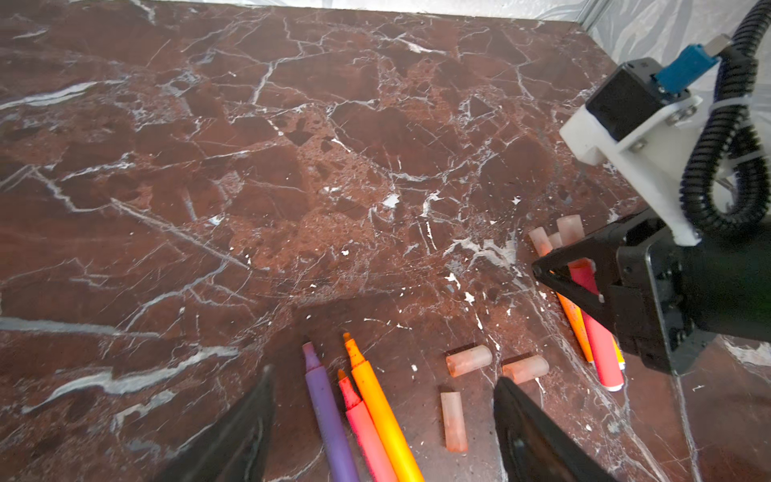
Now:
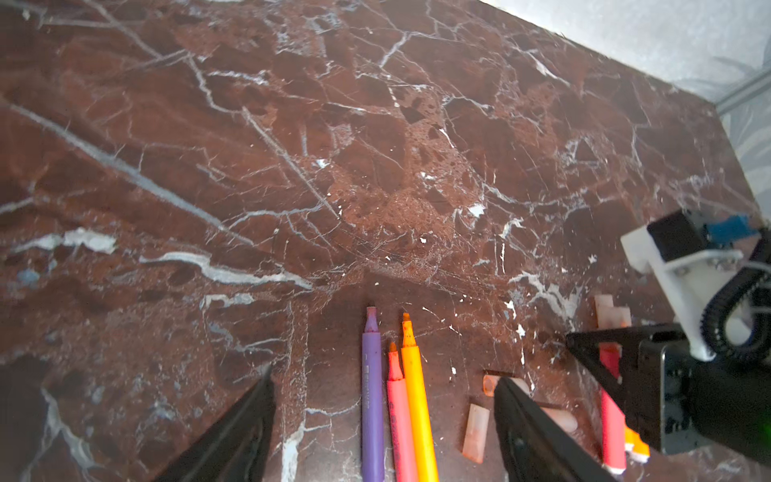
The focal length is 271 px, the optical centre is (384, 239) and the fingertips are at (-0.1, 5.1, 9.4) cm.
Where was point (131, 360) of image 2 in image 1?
out of view
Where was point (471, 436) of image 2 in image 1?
[449, 427]
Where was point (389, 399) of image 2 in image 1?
[353, 430]
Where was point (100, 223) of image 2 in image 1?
out of view
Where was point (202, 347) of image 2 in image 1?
[126, 474]
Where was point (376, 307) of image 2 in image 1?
[312, 341]
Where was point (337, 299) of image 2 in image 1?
[269, 352]
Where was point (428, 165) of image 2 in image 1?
[330, 178]
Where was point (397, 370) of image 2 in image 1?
[352, 395]
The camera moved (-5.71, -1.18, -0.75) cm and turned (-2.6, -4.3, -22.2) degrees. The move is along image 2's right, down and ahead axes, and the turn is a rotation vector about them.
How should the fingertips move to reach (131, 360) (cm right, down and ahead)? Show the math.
Match in image 1: out of view, so can't triangulate
Depth by eye: about 18.2 cm
Right of the camera: about -17.0 cm
Down from the camera: about 7.6 cm
Offset = (right, down, depth) - fingertips = (-17.0, 7.6, 18.2) - (-0.1, 5.1, 9.4) = (-16.9, 2.5, 8.8) cm
Would closing now pinch that exact spot? no
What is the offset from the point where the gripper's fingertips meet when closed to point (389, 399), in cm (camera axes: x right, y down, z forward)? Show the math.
Match in image 1: (353, 430)
Lens distortion: small
Without the rotation = (353, 430) rotated by (2.6, 4.3, 22.2) degrees = (309, 389)
Parallax in x = 309 - 389 = -80 px
Pixels from centre = 309 - 384 = -75 px
Depth = (focal length * move right - pixels from centre * move ahead) / parallax = (271 * (-5.71) - (-75) * (-0.75)) / (-80) = (-1547.41 - 56.25) / (-80) = -1603.66 / (-80) = 20.0 cm
Right of the camera: about 0.4 cm
Down from the camera: about 11.0 cm
Offset = (right, down, depth) - fingertips = (0.4, 11.0, 20.0) - (-0.1, 5.1, 9.4) = (0.5, 5.9, 10.6) cm
Would closing now pinch that exact spot? no
